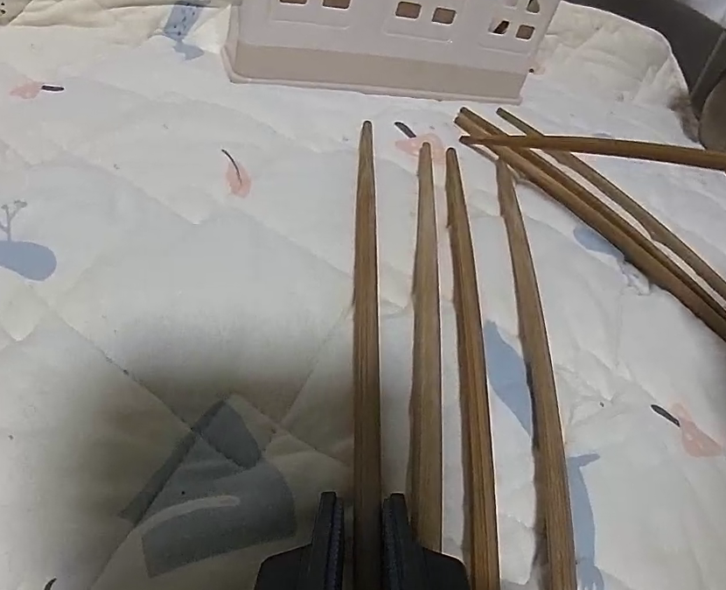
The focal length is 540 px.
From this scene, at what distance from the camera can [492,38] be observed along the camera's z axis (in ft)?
0.96

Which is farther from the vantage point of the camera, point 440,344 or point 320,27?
point 320,27

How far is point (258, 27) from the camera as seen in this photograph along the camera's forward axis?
0.830 ft

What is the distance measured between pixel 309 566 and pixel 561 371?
11.6 centimetres

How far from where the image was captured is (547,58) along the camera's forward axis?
0.42m

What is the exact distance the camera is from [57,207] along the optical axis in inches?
6.89

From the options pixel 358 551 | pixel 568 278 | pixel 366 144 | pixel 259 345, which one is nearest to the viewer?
pixel 358 551

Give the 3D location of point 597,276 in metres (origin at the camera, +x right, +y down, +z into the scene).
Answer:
(0.100, -0.010, 0.216)

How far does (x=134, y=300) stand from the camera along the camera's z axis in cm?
15.4

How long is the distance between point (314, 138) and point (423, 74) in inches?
3.85

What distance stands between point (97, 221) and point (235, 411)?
0.303ft

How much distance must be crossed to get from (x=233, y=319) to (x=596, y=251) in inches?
6.42

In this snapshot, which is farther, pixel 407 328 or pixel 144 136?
pixel 144 136

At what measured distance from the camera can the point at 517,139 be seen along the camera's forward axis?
0.860 feet

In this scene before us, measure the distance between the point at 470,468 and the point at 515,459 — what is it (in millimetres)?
15

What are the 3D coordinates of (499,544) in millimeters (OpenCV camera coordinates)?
(35, 62, 123)

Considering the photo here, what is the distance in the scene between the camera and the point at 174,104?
0.797 feet

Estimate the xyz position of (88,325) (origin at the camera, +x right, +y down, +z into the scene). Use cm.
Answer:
(-8.0, 0.7, 14.4)

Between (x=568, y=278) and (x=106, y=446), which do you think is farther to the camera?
(x=568, y=278)

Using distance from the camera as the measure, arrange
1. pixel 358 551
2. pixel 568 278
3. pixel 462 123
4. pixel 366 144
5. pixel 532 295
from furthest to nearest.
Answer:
pixel 462 123
pixel 366 144
pixel 568 278
pixel 532 295
pixel 358 551

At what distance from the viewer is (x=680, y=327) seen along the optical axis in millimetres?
207

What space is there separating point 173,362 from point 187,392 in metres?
0.01

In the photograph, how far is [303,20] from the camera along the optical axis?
0.26 m
